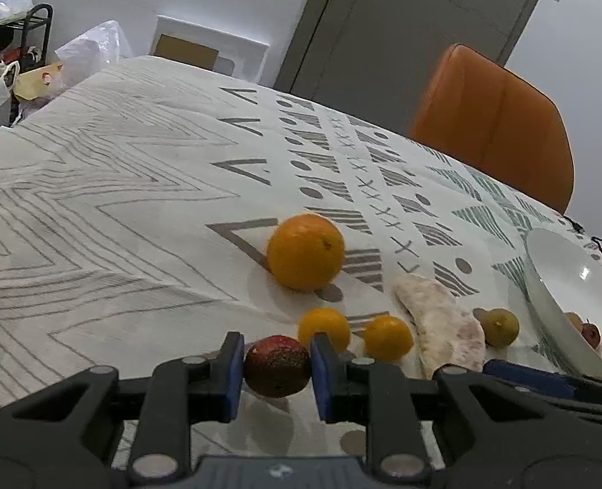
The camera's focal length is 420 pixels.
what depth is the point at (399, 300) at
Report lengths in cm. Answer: 26.7 centimeters.
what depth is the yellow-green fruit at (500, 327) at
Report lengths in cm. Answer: 25.6 centimeters.
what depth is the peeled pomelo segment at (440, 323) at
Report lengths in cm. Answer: 24.1 centimeters.
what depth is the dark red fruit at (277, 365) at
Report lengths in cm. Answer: 12.8 centimeters.
